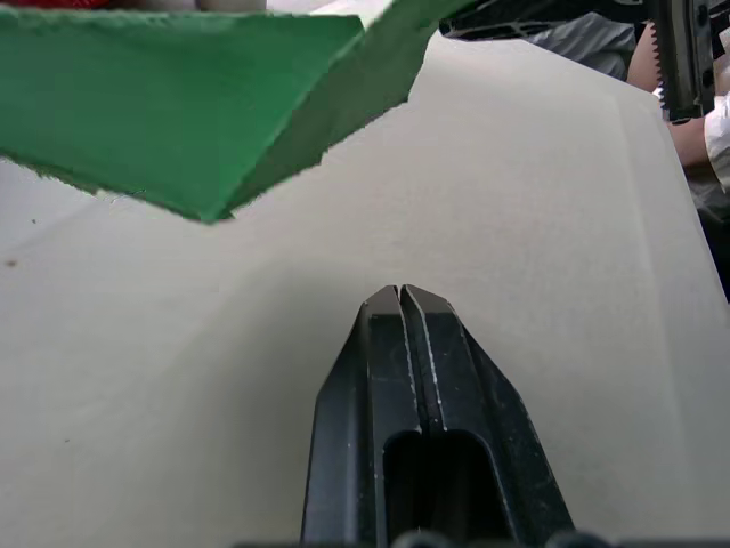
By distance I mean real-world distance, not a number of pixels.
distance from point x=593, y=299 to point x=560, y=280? 2.1cm.
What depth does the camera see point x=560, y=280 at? 25.9cm.
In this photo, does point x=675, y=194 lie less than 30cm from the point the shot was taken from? No.
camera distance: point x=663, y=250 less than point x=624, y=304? No.
